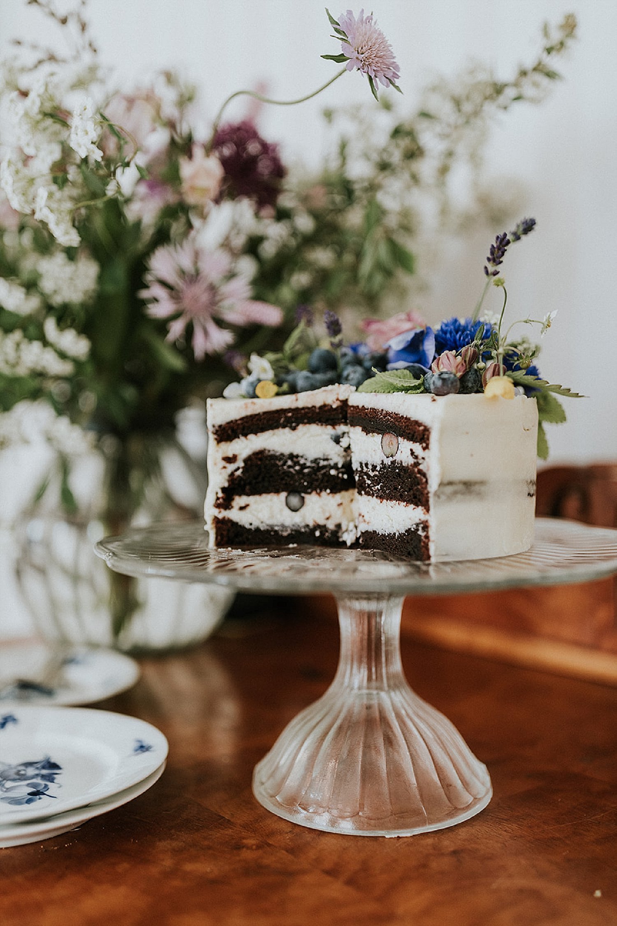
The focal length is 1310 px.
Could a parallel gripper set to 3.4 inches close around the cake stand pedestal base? nope
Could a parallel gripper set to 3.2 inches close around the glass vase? nope
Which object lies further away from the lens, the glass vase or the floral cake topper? the glass vase
